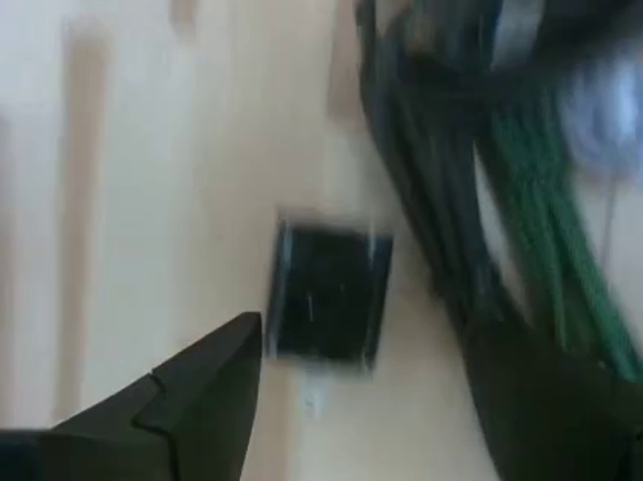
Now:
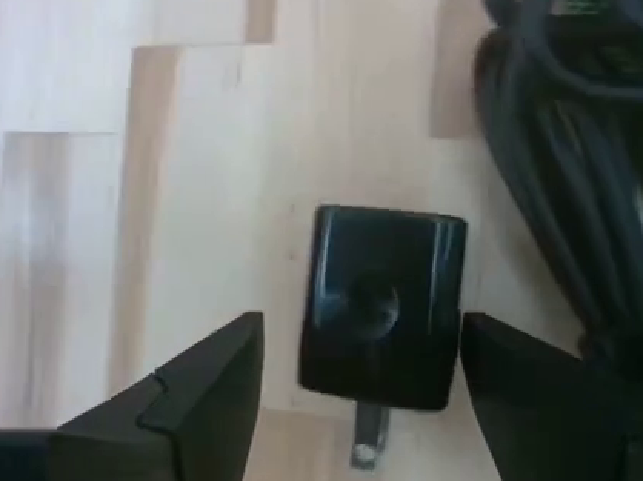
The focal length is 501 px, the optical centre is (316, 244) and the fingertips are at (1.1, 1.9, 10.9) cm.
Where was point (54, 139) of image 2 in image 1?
out of view
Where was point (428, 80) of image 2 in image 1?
[326, 70]
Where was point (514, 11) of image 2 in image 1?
[378, 45]
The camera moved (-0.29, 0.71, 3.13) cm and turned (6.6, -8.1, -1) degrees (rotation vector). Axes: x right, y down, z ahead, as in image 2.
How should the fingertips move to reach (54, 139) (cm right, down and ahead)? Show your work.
In image 1: out of view, so can't triangulate
Estimated depth ≈ 15.1 cm
Right of the camera = (x - centre x) * depth / focal length = (54 - 316) * 15.1 / 501 = -7.9 cm
Down from the camera = (y - centre y) * depth / focal length = (139 - 244) * 15.1 / 501 = -3.2 cm
Offset = (right, down, depth) - fingertips = (-7.9, -3.2, 15.1) - (1.1, 1.9, 10.9) = (-9.0, -5.1, 4.2) cm
Between the fingers? no
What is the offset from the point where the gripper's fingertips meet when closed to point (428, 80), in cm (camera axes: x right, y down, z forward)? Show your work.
In image 1: (326, 70)
Lens distortion: small
Without the rotation = (326, 70) rotated by (-6.6, 8.1, 1) degrees = (399, 132)
Disparity in y = 132 - 80 = 52 px
Pixels from centre = 132 - 244 = -112 px
Depth = (focal length * move down - pixels from centre * move ahead) / disparity = (501 * 0.71 - (-112) * 3.13) / 52 = (355.71 - (-350.56)) / 52 = 706.27 / 52 = 13.6 cm
Right of the camera = (x - centre x) * depth / focal length = (428 - 316) * 13.6 / 501 = 3.0 cm
Down from the camera = (y - centre y) * depth / focal length = (80 - 244) * 13.6 / 501 = -4.5 cm
Offset = (right, down, depth) - fingertips = (3.0, -4.5, 13.6) - (1.1, 1.9, 10.9) = (1.9, -6.4, 2.7) cm
Between the fingers? no
